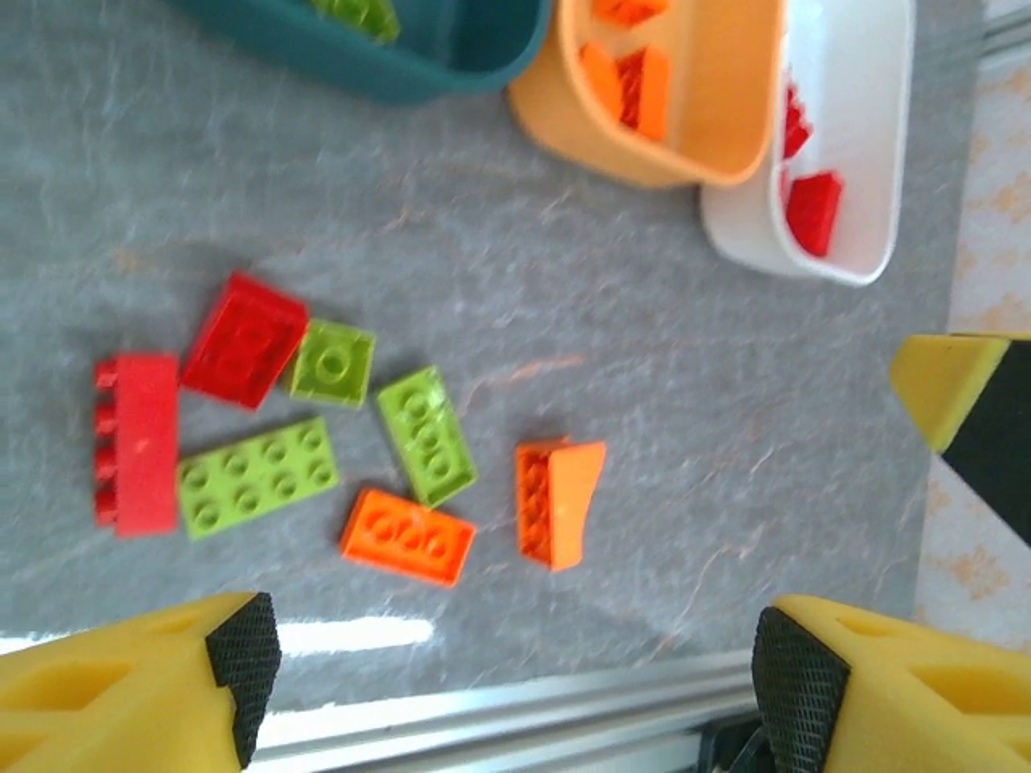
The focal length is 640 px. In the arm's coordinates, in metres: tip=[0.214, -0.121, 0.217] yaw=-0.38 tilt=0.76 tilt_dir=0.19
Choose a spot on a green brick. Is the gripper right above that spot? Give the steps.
Green brick: at (242, 482)
Where the gripper would land: (209, 454)
Error right in the image ≈ 0.013 m
Error up in the image ≈ -0.013 m
Image right, in the arm's axes = (cos(yaw), sin(yaw)) = (cos(-0.38), sin(-0.38)) = (0.929, -0.371)
Image up, in the arm's axes = (-sin(yaw), cos(yaw)) = (0.371, 0.929)
Move = error right · image right + error up · image up = 0.013 · (0.929, -0.371) + (-0.013) · (0.371, 0.929) = (0.007, -0.017) m
New position = tip + move = (0.214, -0.121) + (0.007, -0.017) = (0.221, -0.138) m
Distance to move = √(0.007² + (-0.017)²) = 0.018 m
Lined up (within 0.02 m)? 0.018 < 0.02, so yes
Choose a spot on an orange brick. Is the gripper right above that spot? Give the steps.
Orange brick: at (395, 535)
Where the gripper would land: (209, 454)
Error right in the image ≈ 0.079 m
Error up in the image ≈ -0.048 m
Image right, in the arm's axes = (cos(yaw), sin(yaw)) = (cos(-0.38), sin(-0.38)) = (0.929, -0.371)
Image up, in the arm's axes = (-sin(yaw), cos(yaw)) = (0.371, 0.929)
Move = error right · image right + error up · image up = 0.079 · (0.929, -0.371) + (-0.048) · (0.371, 0.929) = (0.056, -0.074) m
New position = tip + move = (0.214, -0.121) + (0.056, -0.074) = (0.270, -0.195) m
Distance to move = √(0.056² + (-0.074)²) = 0.093 m
Lined up (within 0.02 m)? 0.093 ≥ 0.02, so no
